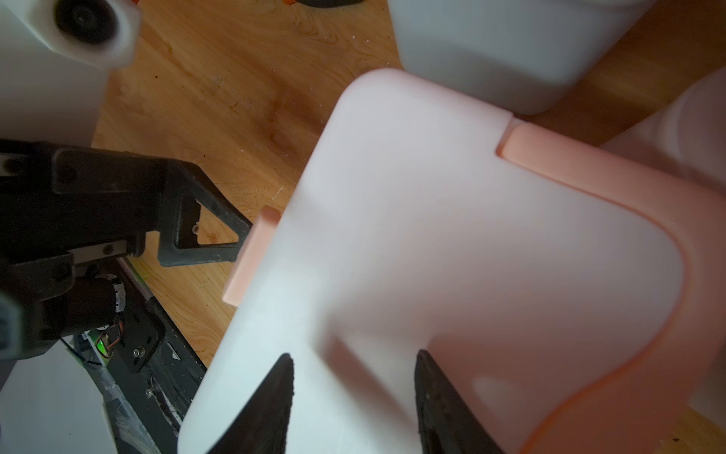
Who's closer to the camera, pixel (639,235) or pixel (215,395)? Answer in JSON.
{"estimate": "pixel (639,235)"}
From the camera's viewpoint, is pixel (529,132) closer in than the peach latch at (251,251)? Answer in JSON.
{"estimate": true}
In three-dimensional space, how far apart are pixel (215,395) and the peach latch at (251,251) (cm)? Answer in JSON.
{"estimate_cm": 6.4}
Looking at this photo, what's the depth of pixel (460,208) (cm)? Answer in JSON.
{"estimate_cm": 9.4}
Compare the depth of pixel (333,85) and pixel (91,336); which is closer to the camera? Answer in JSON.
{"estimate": "pixel (333,85)"}
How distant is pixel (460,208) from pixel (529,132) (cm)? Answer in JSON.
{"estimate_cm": 3.3}
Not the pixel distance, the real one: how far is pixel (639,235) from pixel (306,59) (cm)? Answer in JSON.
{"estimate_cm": 31.8}
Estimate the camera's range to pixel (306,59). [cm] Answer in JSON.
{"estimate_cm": 29.6}
